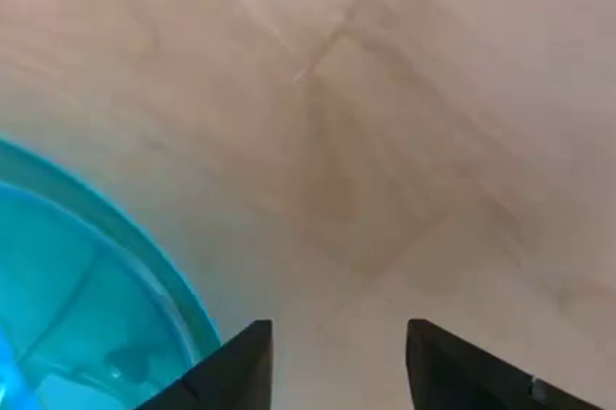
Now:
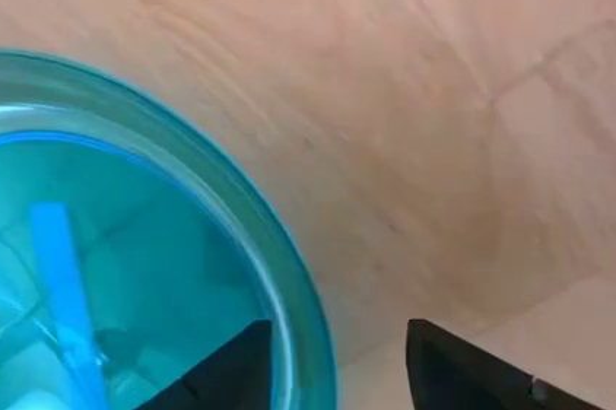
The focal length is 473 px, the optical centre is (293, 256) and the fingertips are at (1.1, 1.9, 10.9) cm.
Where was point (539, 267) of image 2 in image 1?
[396, 218]
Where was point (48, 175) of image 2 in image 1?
out of view
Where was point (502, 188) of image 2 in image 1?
[342, 150]
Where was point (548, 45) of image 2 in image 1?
[346, 2]
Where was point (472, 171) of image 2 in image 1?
[310, 140]
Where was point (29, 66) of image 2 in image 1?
out of view
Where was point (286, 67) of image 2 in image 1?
[116, 73]
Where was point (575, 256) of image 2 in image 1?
[427, 200]
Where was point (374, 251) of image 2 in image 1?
[241, 233]
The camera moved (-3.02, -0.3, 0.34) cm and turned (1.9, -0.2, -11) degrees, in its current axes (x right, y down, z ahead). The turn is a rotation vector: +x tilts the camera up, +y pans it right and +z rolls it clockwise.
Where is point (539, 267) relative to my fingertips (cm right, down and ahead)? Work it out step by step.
Same point in image 1: (396, 218)
Lens distortion: small
Without the rotation = (396, 218) rotated by (-1.9, 0.2, 11) degrees = (401, 254)
Parallax in x = 401 − 539 = -138 px
Pixels from centre = 401 − 293 = 108 px
Depth = (focal length × move right − pixels from centre × move ahead) / parallax = (473 × (-3.02) − 108 × 0.34) / (-138) = (-1428.46 − 36.72) / (-138) = -1465.18 / (-138) = 10.6 cm
Right of the camera = (x − centre x) × depth / focal length = (539 − 293) × 10.6 / 473 = 5.5 cm
Down from the camera = (y − centre y) × depth / focal length = (267 − 256) × 10.6 / 473 = 0.2 cm
Offset = (right, down, depth) − fingertips = (5.5, 0.2, 10.6) − (1.1, 1.9, 10.9) = (4.4, -1.7, -0.3) cm
Between the fingers? maybe
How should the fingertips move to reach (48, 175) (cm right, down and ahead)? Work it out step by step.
Same point in image 1: out of view, so can't triangulate
Estimated depth ≈ 12.4 cm
Right of the camera = (x − centre x) × depth / focal length = (48 − 293) × 12.4 / 473 = -6.4 cm
Down from the camera = (y − centre y) × depth / focal length = (175 − 256) × 12.4 / 473 = -2.1 cm
Offset = (right, down, depth) − fingertips = (-6.4, -2.1, 12.4) − (1.1, 1.9, 10.9) = (-7.5, -4.0, 1.5) cm
Between the fingers? no
